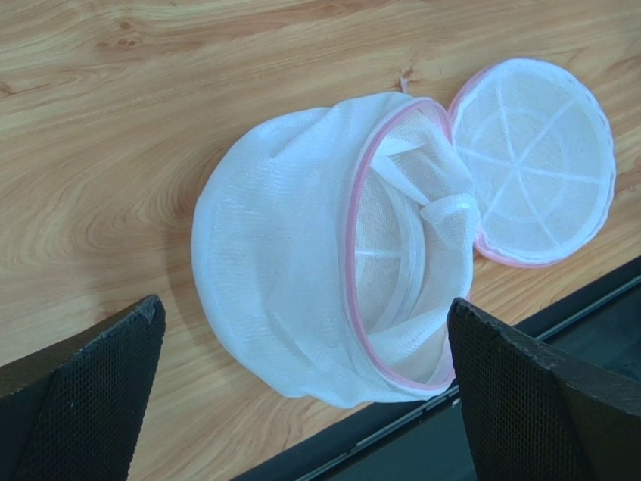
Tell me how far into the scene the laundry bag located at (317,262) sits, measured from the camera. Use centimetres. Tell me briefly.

The laundry bag located at (317,262) sits 24.7 cm from the camera.

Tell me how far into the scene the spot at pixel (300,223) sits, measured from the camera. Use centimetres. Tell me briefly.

The spot at pixel (300,223) sits 25.8 cm from the camera.

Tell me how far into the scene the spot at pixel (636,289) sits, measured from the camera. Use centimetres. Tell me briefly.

The spot at pixel (636,289) sits 42.9 cm from the camera.

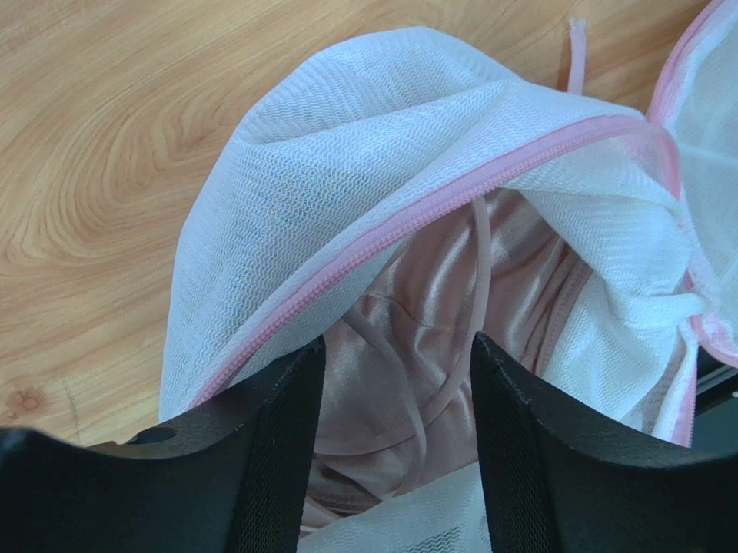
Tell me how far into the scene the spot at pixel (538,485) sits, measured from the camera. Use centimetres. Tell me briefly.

The spot at pixel (538,485) sits 7.3 cm from the camera.

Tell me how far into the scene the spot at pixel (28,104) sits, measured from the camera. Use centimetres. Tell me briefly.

The spot at pixel (28,104) sits 19.0 cm from the camera.

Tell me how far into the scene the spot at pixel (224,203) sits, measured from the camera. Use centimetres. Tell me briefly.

The spot at pixel (224,203) sits 12.3 cm from the camera.

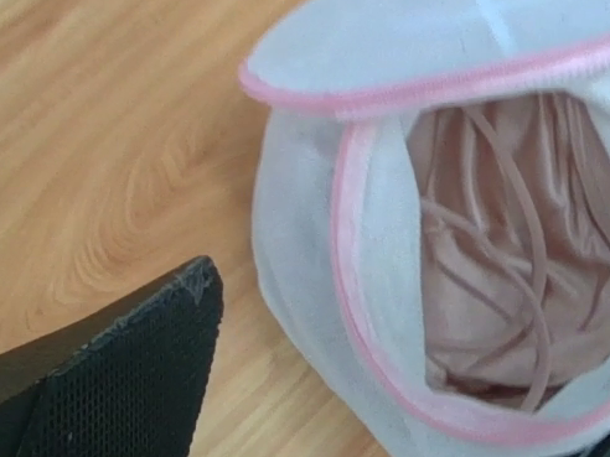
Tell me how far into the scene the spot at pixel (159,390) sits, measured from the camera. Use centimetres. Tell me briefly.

The spot at pixel (159,390) sits 12.5 cm from the camera.

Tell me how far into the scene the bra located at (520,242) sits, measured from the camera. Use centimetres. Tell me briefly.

The bra located at (520,242) sits 29.6 cm from the camera.

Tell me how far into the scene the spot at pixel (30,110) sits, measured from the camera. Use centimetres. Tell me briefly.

The spot at pixel (30,110) sits 35.3 cm from the camera.

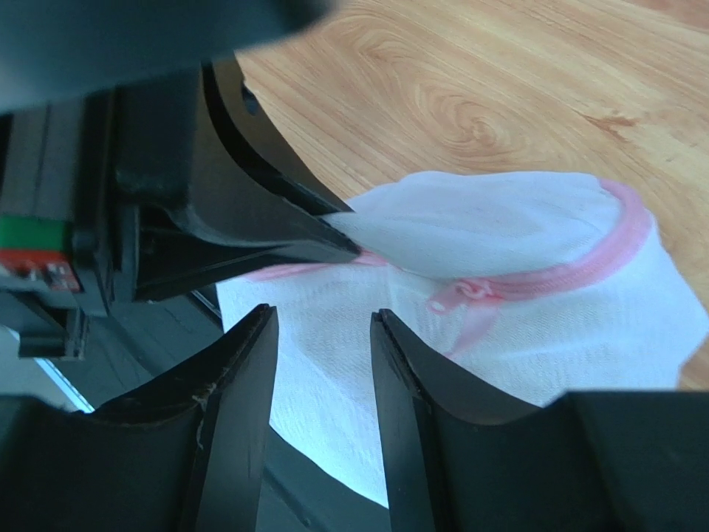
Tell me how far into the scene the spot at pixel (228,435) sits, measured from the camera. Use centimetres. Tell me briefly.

The spot at pixel (228,435) sits 8.4 cm from the camera.

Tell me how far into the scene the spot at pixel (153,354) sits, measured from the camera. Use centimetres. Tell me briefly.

The spot at pixel (153,354) sits 33.0 cm from the camera.

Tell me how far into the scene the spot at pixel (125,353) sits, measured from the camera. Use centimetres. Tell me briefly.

The spot at pixel (125,353) sits 33.6 cm from the camera.

